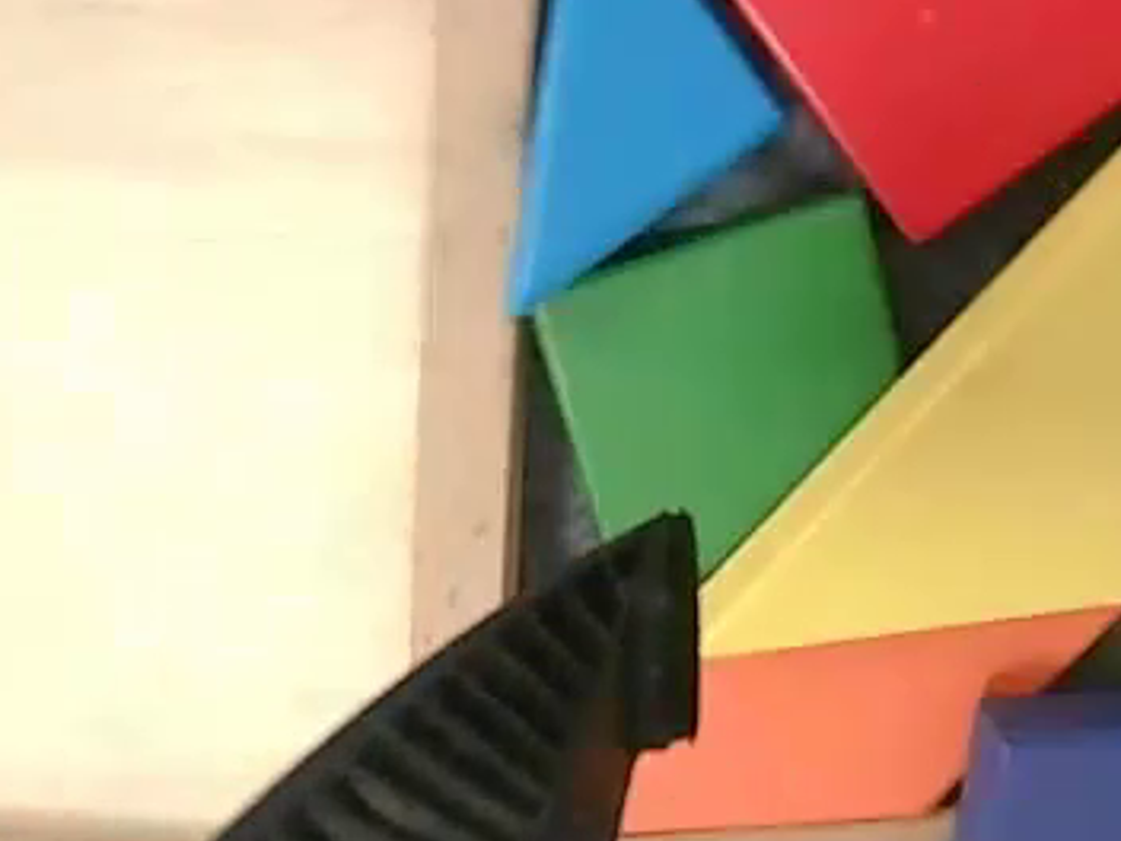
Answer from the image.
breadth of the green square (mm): 35
